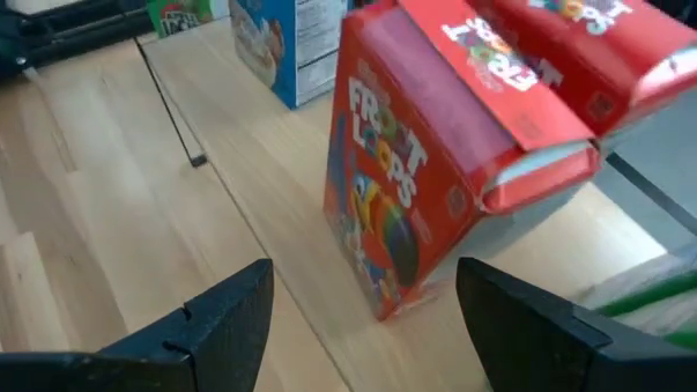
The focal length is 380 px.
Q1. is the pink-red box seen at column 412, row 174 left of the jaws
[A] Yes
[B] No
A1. B

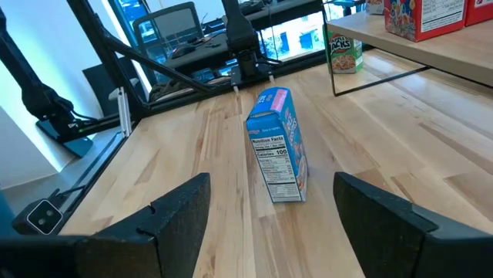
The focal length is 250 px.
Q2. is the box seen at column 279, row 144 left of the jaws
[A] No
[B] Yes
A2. A

